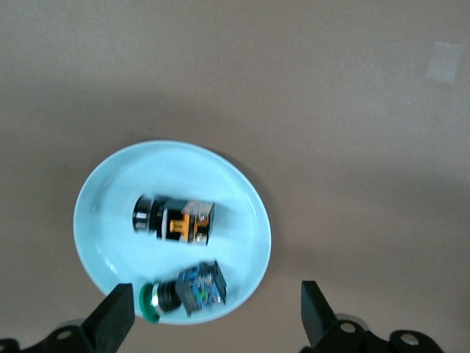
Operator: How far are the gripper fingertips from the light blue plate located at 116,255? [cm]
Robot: about 17 centimeters
